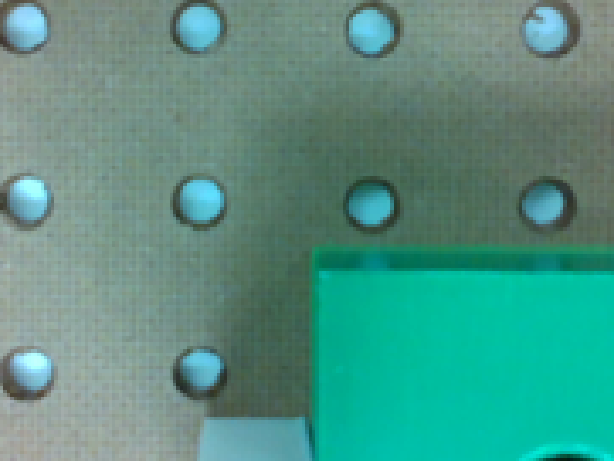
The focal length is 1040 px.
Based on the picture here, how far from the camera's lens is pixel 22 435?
15.5cm

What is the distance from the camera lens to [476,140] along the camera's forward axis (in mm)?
150

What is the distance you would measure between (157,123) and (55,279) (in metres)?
0.03

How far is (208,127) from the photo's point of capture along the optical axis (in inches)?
5.90

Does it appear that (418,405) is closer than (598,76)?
Yes

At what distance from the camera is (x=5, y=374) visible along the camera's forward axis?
0.508 feet

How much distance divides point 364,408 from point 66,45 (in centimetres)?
9.5

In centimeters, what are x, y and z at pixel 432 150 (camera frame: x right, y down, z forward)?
(1.8, -1.2, 15.1)

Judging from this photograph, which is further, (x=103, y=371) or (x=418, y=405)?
(x=103, y=371)

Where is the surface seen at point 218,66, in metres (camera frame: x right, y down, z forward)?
(-0.013, -0.024, 0.149)

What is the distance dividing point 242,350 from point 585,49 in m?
0.07

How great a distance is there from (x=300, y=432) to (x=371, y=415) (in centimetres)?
8.1

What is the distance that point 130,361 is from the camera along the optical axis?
15.4 cm

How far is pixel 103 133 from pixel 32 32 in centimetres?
1.8

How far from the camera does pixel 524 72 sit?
14.9 cm

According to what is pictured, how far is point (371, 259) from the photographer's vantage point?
13.2 cm

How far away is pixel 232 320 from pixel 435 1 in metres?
0.06

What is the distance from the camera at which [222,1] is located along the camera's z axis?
148 millimetres

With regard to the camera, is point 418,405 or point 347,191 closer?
point 418,405

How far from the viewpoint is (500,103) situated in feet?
0.49

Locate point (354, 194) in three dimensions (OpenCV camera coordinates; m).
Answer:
(0.007, -0.005, 0.153)
